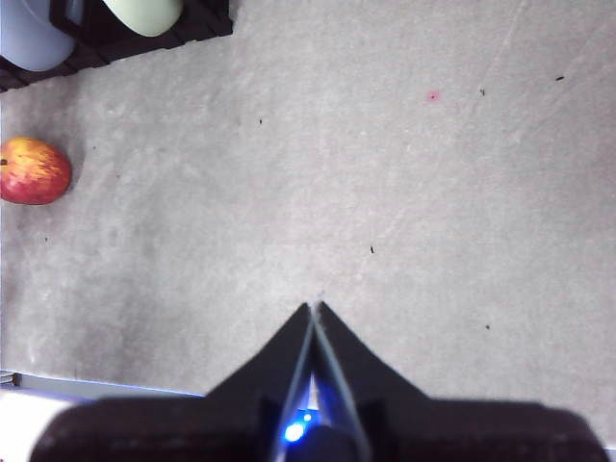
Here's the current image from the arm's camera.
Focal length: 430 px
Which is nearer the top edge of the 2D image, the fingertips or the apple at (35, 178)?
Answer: the apple at (35, 178)
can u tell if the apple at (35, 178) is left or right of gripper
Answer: left
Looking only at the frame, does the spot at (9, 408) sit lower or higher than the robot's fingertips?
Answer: lower
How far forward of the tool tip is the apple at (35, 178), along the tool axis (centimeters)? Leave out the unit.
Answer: 33.3
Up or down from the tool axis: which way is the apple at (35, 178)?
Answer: down
